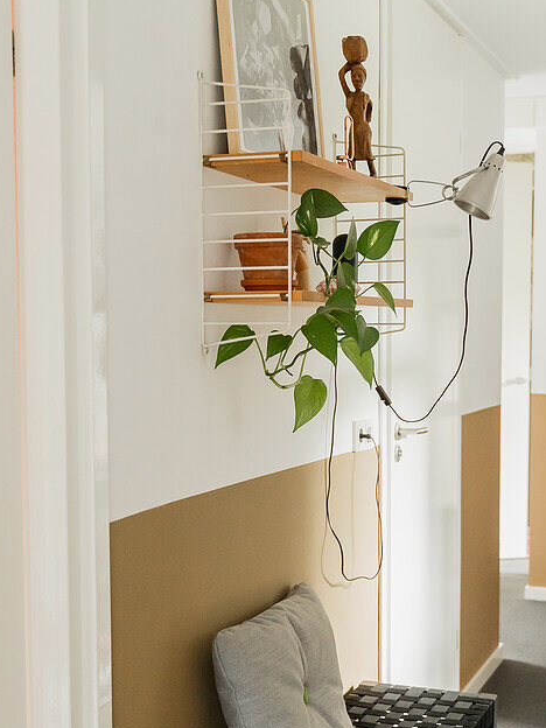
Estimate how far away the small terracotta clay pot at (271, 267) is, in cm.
232.0
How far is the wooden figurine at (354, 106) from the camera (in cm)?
268.9
